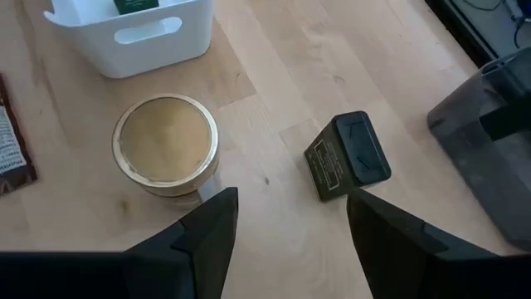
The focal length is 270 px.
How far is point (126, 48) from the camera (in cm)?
24.0
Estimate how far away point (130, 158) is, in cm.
14.6
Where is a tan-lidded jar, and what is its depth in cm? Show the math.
Location: (164, 135)
Edges: (112, 145), (217, 145)
Size in pixels = 217 - 112 = 105 px
True size ≈ 5.7 cm
Distance = focal length × true size / size in pixels = 270 × 5.7 / 105 = 14.7 cm
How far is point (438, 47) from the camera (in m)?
0.364
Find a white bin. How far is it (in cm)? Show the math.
Location: (133, 42)
Edges: (67, 39), (210, 39)
Size in pixels = 210 - 67 = 143 px
True size ≈ 12.5 cm
Distance = focal length × true size / size in pixels = 270 × 12.5 / 143 = 23.6 cm
